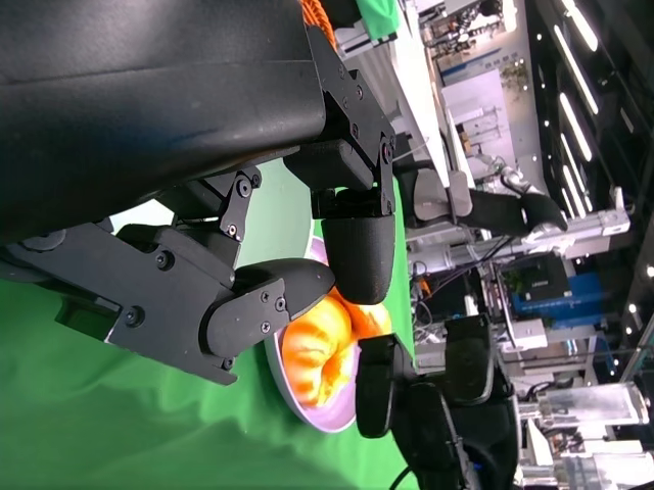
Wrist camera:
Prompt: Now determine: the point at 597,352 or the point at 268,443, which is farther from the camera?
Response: the point at 597,352

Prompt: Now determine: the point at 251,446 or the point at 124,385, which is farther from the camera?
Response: the point at 251,446

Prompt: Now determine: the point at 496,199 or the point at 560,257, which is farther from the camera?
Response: the point at 560,257

